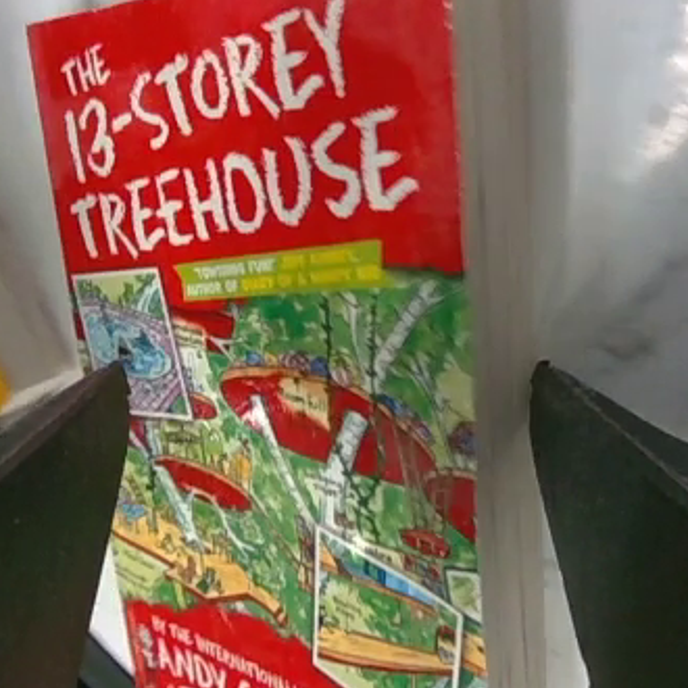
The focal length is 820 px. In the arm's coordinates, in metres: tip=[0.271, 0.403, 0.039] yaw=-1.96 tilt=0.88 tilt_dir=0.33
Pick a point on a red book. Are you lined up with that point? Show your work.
Red book: pixel (253, 130)
Where the gripper would land if it went straight down: (344, 379)
Offset right in the picture ≈ -0.018 m
Offset up in the picture ≈ 0.046 m
Picture right, in the arm's axes = (cos(yaw), sin(yaw)) = (cos(-1.96), sin(-1.96)) = (-0.379, -0.925)
Picture up, in the arm's axes = (-sin(yaw), cos(yaw)) = (0.925, -0.379)
Move = offset right · picture right + offset up · picture up = -0.018 · (-0.379, -0.925) + 0.046 · (0.925, -0.379) = (0.049, -0.001) m
Target = tip + move = (0.271, 0.403) + (0.049, -0.001) = (0.320, 0.402) m
Distance to move = √(0.049² + (-0.001)²) = 0.049 m
Lined up (within 0.02 m)? 0.049 ≥ 0.02, so no
